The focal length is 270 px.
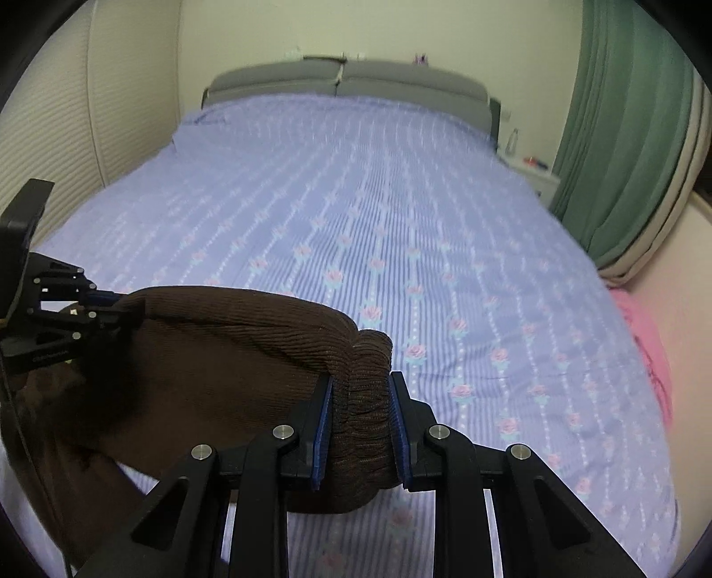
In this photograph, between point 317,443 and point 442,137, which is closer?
point 317,443

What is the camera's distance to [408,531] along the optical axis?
138 millimetres

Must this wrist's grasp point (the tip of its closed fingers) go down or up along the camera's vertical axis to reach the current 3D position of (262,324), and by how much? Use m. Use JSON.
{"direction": "up", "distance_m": 0.028}

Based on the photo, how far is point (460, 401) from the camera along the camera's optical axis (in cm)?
21.3

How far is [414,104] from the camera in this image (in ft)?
3.65

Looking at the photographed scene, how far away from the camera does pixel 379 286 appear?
0.30 metres

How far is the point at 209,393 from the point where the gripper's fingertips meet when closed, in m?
0.07

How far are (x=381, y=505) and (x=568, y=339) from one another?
11.51 inches

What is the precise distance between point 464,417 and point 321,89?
1.62m

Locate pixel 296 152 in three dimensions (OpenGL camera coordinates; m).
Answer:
(-0.165, 0.401, -0.630)

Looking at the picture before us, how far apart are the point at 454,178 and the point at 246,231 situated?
0.52m

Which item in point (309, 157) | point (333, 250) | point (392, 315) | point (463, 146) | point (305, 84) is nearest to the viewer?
point (392, 315)

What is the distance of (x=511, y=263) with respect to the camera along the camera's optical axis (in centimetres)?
36.6

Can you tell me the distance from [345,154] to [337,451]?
2.305 feet

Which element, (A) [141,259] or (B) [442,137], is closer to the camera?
(A) [141,259]

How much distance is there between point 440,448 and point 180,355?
120 mm

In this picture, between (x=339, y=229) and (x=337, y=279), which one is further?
(x=339, y=229)

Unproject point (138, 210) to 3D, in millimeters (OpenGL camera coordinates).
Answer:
(-457, 193, -403)

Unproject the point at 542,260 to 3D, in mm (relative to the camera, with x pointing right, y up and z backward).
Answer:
(316, 74, -389)

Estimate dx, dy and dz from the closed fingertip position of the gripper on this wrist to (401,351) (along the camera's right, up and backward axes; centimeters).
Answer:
(3.8, -0.7, -11.6)

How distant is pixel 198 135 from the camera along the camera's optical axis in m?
0.83

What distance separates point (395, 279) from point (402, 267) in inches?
1.04

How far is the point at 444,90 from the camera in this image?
3.648ft

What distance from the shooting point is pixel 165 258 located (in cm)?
30.5

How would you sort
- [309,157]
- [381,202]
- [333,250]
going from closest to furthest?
[333,250]
[381,202]
[309,157]

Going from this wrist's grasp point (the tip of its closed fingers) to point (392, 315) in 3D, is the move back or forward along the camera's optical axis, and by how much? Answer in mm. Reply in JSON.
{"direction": "forward", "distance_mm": 145}

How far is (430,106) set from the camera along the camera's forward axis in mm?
1120
